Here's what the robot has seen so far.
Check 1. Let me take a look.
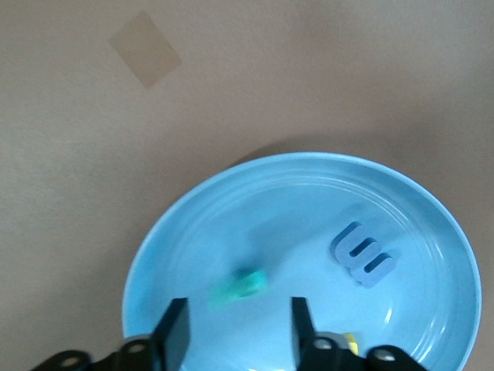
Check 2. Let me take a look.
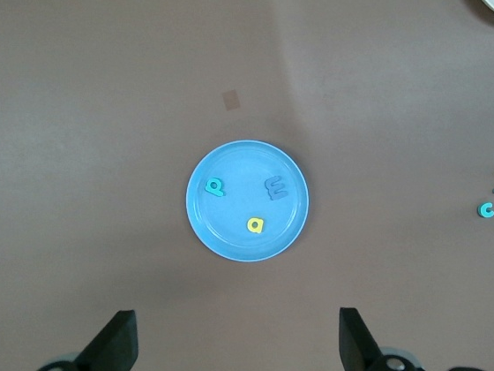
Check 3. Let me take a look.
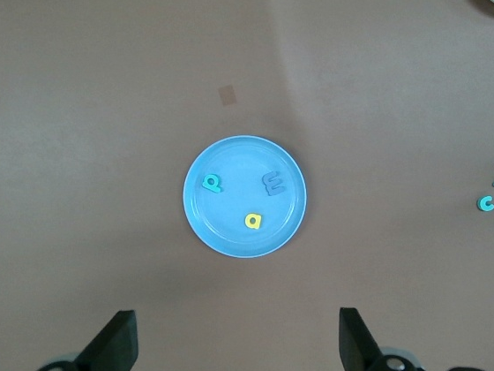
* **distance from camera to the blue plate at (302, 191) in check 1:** 184mm
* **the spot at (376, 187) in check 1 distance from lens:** 178mm
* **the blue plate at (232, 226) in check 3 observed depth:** 574mm
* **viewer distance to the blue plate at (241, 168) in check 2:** 567mm
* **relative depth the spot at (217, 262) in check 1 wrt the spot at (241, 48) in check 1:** 27mm
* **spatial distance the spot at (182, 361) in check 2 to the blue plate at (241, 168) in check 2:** 361mm
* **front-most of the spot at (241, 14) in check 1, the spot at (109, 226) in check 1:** the spot at (241, 14) in check 1
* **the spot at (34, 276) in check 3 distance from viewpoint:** 609mm
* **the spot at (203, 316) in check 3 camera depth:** 600mm
